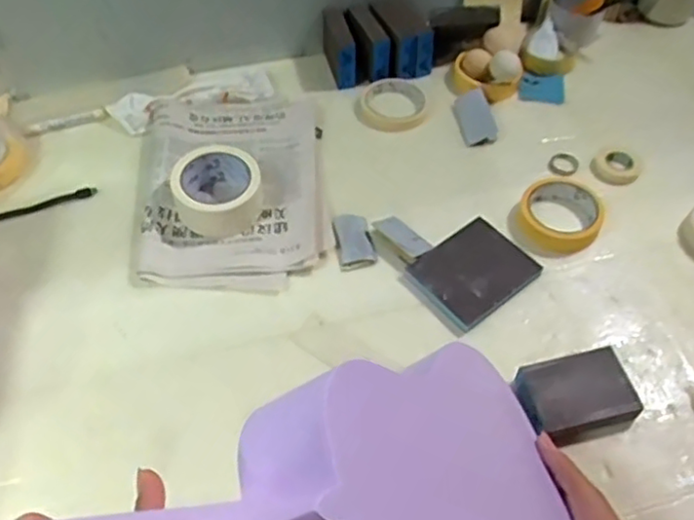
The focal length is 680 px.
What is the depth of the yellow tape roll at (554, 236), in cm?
74.4
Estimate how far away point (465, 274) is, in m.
0.706
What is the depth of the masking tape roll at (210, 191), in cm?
77.1
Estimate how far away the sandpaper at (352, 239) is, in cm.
75.2
